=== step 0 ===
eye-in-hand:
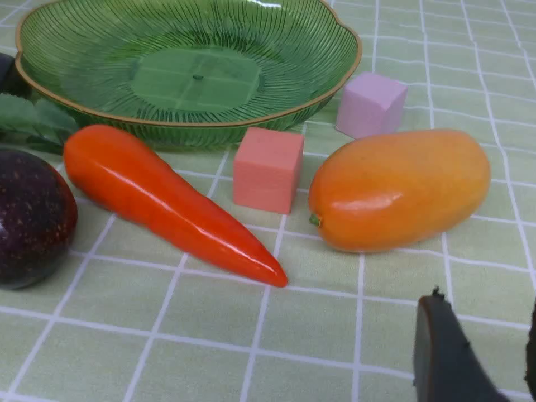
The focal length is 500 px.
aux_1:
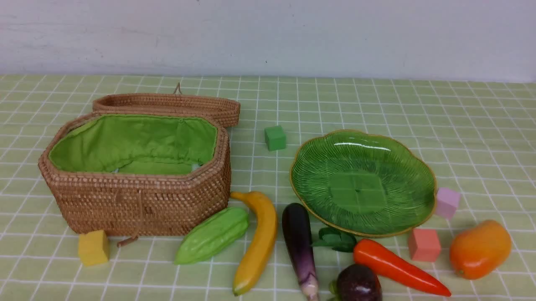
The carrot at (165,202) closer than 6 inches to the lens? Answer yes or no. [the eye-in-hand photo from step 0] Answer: no
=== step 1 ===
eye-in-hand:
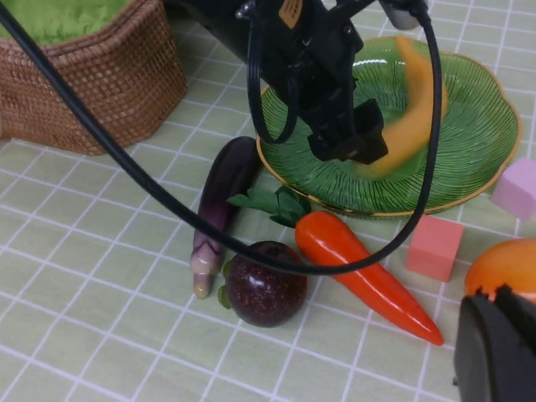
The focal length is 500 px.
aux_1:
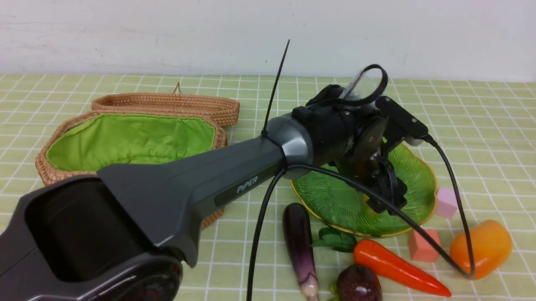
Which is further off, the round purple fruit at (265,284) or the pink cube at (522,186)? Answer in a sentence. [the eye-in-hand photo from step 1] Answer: Of the pair the round purple fruit at (265,284) and the pink cube at (522,186), the one farther out is the pink cube.
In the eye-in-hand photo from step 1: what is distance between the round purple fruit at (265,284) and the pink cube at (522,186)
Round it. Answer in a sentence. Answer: Going straight from the round purple fruit at (265,284) to the pink cube at (522,186) covers 9 inches.
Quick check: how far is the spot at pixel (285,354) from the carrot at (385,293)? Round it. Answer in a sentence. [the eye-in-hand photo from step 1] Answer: Measured point to point, the spot at pixel (285,354) and the carrot at (385,293) are 4 inches apart.
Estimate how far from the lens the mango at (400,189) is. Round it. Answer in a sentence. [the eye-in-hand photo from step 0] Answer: The estimated depth of the mango at (400,189) from the camera is 10 inches.
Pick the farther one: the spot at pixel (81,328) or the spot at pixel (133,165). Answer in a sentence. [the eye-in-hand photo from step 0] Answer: When the spot at pixel (81,328) and the spot at pixel (133,165) are compared by camera distance, the farther is the spot at pixel (133,165).
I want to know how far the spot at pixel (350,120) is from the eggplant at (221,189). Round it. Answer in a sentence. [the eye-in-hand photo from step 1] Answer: The eggplant at (221,189) lies at a distance from the spot at pixel (350,120) of about 5 inches.
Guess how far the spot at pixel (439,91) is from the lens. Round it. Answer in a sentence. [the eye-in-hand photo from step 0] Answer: The distance between the lens and the spot at pixel (439,91) is 17 inches.
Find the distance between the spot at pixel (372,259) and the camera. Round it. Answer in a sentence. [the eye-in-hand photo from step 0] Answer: The z-distance from the camera to the spot at pixel (372,259) is 11 inches.
